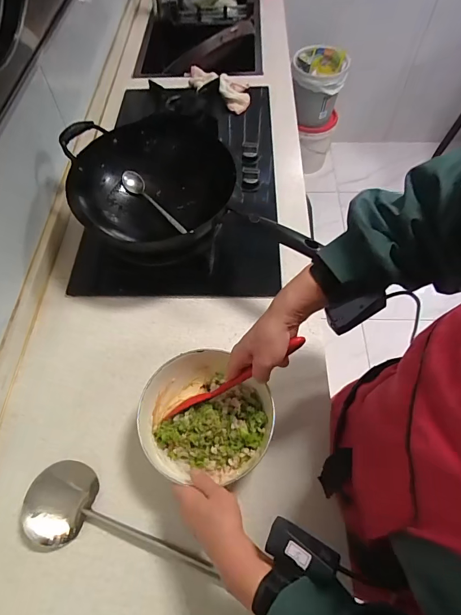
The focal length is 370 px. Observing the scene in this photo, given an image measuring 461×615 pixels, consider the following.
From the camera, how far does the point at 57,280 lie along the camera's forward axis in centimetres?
75.4

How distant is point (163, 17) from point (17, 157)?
34.41 inches

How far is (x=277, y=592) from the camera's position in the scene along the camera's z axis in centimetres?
34.0

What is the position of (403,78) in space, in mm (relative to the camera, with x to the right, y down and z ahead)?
(620, -823, 1370)

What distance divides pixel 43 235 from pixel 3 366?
28.9 centimetres

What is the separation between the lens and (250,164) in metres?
0.922

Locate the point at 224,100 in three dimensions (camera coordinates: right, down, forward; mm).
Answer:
(-18, -561, 1016)

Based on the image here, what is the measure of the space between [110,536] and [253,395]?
11.59 inches

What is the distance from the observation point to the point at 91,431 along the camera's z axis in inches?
23.72

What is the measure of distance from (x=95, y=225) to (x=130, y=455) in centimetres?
40.3

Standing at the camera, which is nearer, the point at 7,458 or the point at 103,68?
the point at 7,458

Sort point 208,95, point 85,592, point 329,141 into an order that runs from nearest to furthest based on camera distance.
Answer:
1. point 85,592
2. point 208,95
3. point 329,141

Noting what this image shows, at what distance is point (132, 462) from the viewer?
581 mm

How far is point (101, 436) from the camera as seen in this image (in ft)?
1.962

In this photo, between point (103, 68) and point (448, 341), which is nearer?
point (448, 341)

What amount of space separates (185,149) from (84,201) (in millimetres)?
233

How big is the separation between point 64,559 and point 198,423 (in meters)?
0.272

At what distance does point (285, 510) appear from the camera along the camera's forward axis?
0.535 m

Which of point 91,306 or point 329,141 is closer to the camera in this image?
point 91,306

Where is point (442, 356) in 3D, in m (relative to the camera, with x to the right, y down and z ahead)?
(0.157, 0.037, 0.277)

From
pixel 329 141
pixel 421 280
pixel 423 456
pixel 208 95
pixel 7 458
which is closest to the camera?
pixel 423 456

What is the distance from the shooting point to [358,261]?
39.8 cm

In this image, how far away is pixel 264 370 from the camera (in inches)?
18.21
